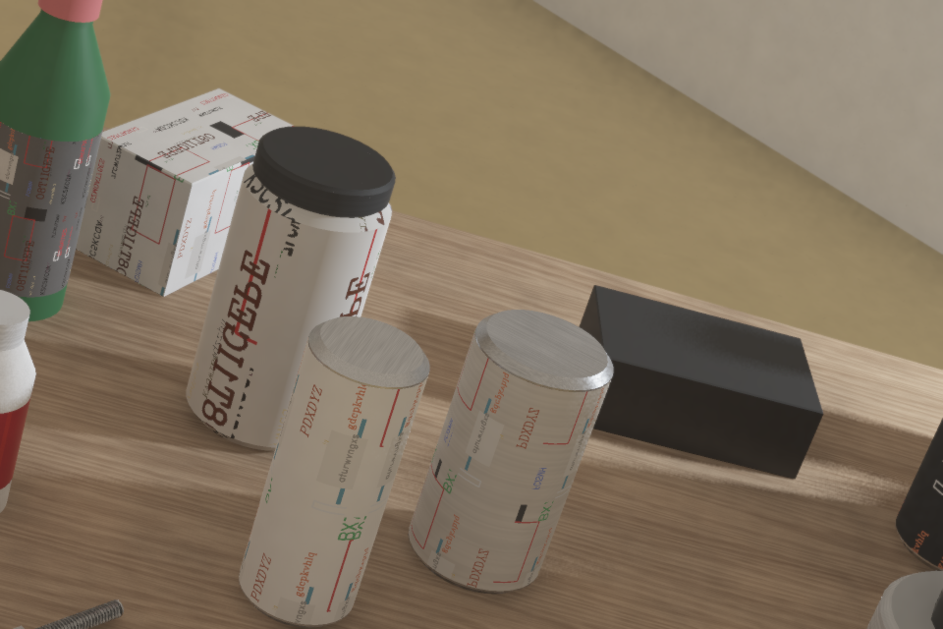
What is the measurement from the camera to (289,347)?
1.01 meters

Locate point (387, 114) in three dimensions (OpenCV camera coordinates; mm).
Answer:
(-142, -338, 3560)

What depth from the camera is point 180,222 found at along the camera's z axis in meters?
1.13

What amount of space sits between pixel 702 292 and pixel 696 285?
0.069 feet

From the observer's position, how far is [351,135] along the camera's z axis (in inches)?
135.44

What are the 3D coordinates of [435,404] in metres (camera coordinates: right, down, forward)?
(-0.019, 0.048, 1.131)

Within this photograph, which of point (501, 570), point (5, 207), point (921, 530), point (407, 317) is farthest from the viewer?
point (407, 317)

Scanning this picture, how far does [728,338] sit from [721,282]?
7.130 ft

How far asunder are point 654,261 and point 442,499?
7.881 feet

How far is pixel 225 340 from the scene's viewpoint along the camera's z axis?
1.02 m

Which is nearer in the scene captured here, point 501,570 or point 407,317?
point 501,570

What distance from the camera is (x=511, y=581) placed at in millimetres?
986

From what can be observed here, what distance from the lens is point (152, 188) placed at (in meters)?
1.13

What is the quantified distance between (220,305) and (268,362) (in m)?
0.04

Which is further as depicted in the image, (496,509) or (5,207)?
(5,207)

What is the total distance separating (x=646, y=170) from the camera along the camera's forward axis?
12.070ft

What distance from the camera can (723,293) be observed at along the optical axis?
130.84 inches
